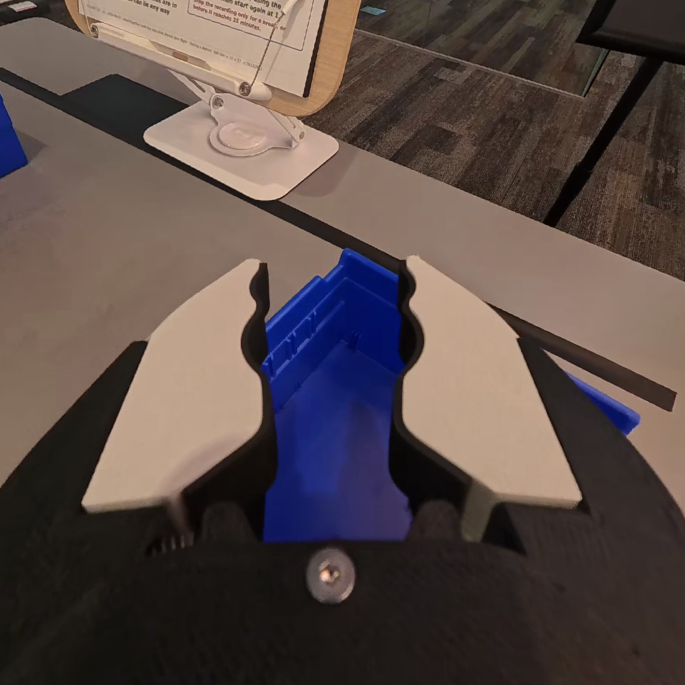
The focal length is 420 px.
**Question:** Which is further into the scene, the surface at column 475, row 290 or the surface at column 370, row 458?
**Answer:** As for the surface at column 475, row 290 and the surface at column 370, row 458, the farther away is the surface at column 475, row 290.

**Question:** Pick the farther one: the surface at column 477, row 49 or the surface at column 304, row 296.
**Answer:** Of the surface at column 477, row 49 and the surface at column 304, row 296, the camera is farther from the surface at column 477, row 49.

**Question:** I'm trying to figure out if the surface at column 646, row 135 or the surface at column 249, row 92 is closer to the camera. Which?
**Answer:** Of the surface at column 646, row 135 and the surface at column 249, row 92, the lower depth value goes to the surface at column 249, row 92.

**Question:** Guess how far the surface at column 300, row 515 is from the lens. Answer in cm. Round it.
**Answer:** The camera's distance to the surface at column 300, row 515 comes out to 31 cm.

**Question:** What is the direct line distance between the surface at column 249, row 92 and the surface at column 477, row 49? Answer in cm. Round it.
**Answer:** Going straight from the surface at column 249, row 92 to the surface at column 477, row 49 covers 287 cm.

